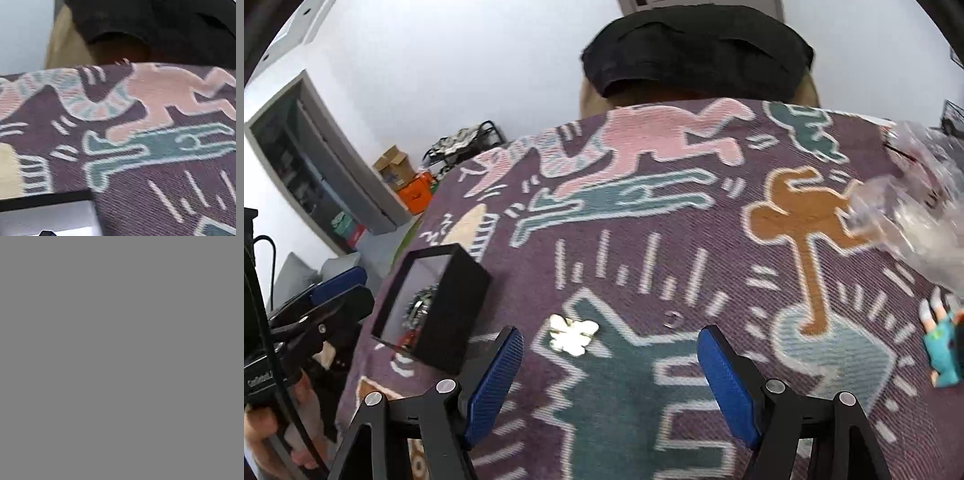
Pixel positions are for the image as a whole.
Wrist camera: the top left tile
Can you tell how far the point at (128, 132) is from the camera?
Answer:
0.36 metres
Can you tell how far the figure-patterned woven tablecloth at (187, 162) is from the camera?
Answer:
0.33 metres
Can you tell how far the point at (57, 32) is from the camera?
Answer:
0.61 metres
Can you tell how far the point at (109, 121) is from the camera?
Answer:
0.38 metres
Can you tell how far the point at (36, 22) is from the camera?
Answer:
1.53 metres
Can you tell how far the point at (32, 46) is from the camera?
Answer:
1.62 metres
